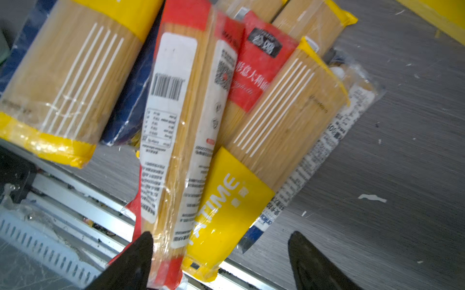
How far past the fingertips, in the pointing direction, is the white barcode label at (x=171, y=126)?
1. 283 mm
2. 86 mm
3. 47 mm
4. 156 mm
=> 2
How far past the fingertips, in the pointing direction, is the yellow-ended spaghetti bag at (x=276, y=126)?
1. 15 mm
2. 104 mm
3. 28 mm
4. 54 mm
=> 2
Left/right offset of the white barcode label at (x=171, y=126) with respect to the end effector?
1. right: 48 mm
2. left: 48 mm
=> 2
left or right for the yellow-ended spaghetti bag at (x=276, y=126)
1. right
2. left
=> 1
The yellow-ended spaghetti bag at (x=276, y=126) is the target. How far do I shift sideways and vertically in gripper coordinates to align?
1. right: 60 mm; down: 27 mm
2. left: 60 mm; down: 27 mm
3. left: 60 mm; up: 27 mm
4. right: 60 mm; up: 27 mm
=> 4
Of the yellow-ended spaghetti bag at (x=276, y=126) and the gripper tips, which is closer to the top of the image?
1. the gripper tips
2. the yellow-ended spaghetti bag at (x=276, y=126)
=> 2
